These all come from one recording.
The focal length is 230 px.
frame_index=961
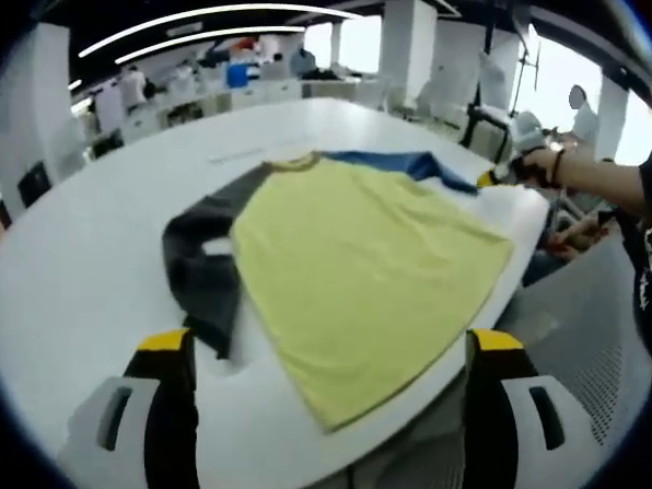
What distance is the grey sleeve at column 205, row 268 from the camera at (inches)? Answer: 8.8 inches
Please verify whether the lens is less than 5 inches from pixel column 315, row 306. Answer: No
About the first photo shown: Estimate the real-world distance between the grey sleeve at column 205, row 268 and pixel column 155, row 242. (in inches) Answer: 5.4 inches
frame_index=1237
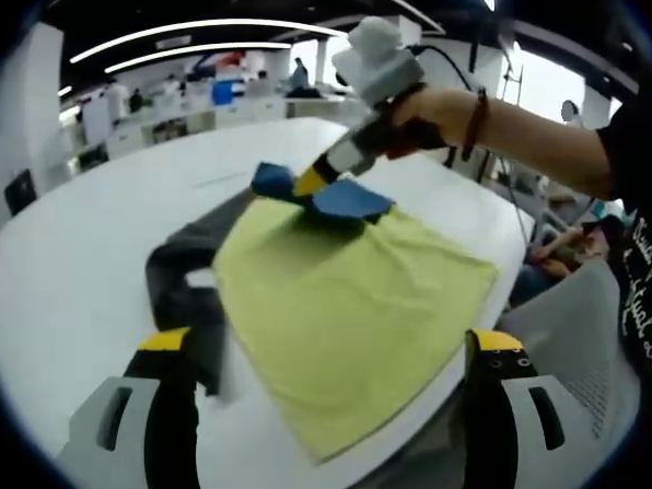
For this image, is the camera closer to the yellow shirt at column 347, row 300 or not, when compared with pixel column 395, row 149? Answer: No
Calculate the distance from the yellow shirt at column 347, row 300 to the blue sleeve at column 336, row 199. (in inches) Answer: 8.5 inches
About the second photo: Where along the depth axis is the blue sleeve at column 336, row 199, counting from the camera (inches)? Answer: 16.5 inches
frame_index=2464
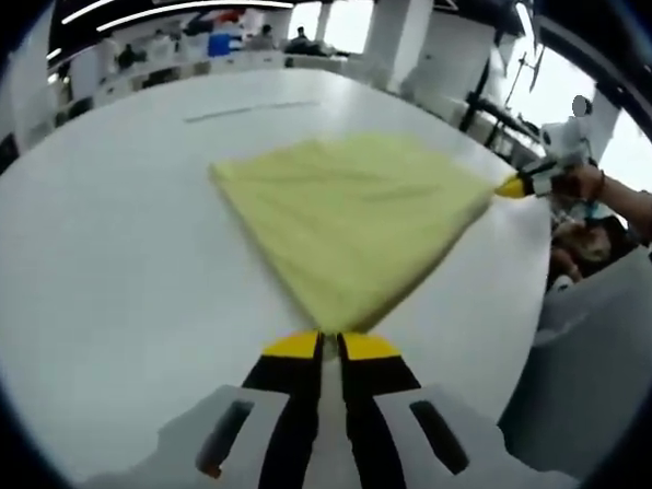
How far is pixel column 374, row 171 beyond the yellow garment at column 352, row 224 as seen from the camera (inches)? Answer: 2.7 inches
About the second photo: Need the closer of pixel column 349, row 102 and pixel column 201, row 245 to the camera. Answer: Pixel column 201, row 245
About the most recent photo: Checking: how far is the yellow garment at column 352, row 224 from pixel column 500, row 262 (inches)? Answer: 7.1 inches
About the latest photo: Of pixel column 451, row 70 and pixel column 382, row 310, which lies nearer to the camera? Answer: Pixel column 382, row 310
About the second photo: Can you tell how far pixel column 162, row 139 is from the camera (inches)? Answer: 129.8 inches
